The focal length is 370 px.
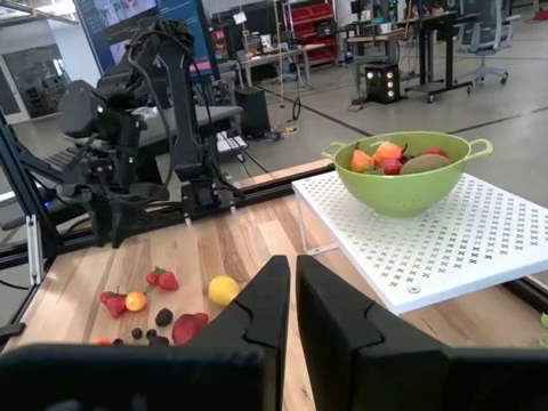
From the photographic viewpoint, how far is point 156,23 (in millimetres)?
673

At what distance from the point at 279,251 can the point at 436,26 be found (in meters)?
4.378

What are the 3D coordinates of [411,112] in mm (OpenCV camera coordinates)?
(1436, -972, 3951)

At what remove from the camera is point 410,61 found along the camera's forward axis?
4695mm

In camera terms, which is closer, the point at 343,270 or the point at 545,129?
the point at 343,270

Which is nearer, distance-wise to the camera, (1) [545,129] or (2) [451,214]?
(2) [451,214]

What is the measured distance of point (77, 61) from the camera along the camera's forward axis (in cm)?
423.3

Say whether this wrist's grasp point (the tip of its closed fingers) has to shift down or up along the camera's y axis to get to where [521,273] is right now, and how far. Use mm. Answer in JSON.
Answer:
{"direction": "down", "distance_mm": 42}

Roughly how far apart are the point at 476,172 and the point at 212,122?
2.054m

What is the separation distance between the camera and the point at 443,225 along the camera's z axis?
0.416m

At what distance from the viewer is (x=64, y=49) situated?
417.9 cm

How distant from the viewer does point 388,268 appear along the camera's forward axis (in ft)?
1.190

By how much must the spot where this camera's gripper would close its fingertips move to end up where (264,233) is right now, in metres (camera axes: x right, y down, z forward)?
(-0.026, 0.038, 0.644)

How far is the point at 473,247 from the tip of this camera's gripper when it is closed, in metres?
0.325

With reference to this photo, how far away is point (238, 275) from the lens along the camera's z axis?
0.637 meters

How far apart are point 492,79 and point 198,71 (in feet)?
15.636

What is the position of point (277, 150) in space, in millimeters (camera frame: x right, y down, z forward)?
(36, -536, 3632)

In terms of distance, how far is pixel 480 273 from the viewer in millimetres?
338

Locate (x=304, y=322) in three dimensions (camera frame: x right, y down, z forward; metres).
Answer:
(0.007, 0.029, 0.092)

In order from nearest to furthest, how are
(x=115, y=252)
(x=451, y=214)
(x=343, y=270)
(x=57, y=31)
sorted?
1. (x=451, y=214)
2. (x=343, y=270)
3. (x=115, y=252)
4. (x=57, y=31)

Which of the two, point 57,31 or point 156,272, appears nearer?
point 156,272

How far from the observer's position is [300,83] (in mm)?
5505

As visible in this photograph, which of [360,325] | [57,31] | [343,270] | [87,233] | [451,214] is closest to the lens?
[360,325]

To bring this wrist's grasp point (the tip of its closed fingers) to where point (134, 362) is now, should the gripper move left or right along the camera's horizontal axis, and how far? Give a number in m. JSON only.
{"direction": "left", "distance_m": 0.020}

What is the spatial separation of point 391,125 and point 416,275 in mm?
3617

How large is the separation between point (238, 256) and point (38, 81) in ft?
15.746

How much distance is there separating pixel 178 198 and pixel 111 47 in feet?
2.160
